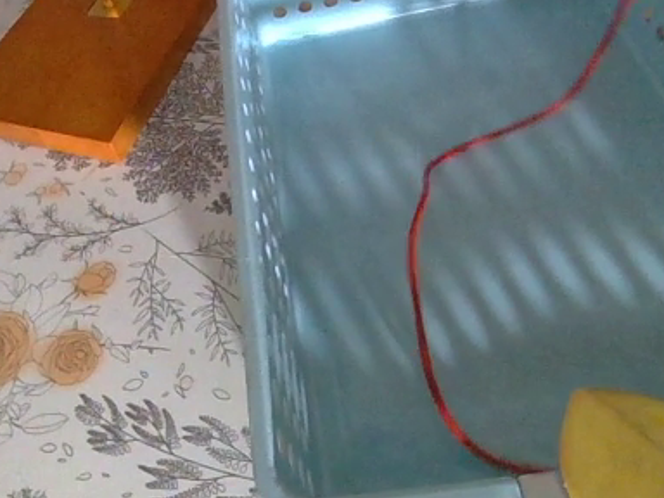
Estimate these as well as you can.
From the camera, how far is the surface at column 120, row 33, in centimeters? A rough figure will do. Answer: 39 centimeters
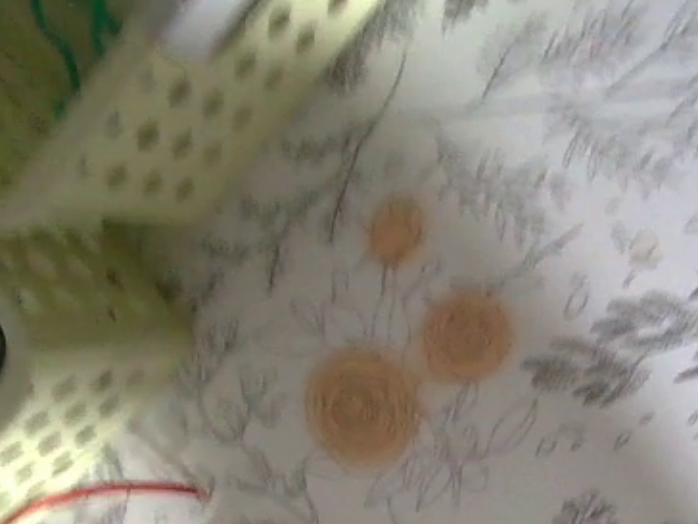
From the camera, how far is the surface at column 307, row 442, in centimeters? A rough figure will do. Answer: 24 centimeters
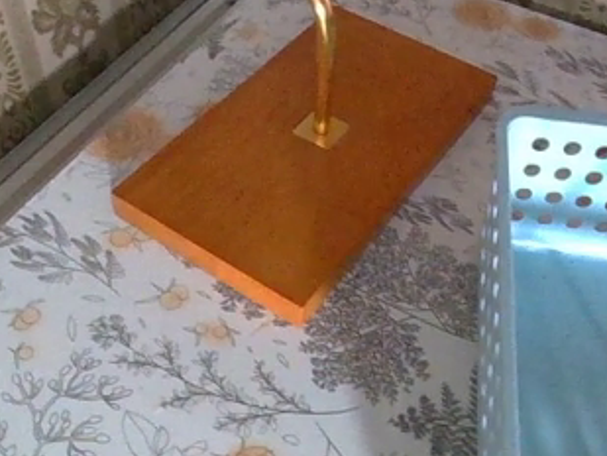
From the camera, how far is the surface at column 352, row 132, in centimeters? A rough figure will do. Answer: 43 centimeters
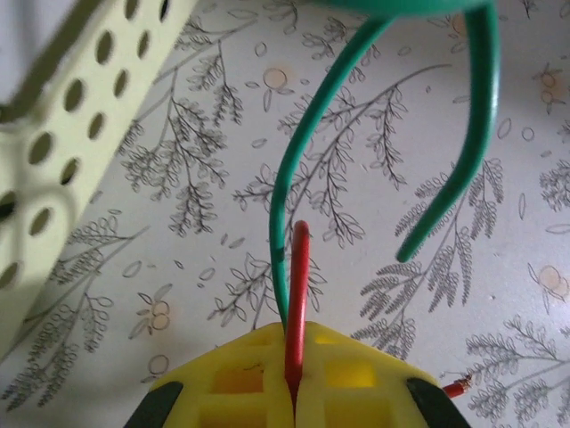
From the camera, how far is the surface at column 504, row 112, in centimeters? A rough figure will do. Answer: 15 centimeters
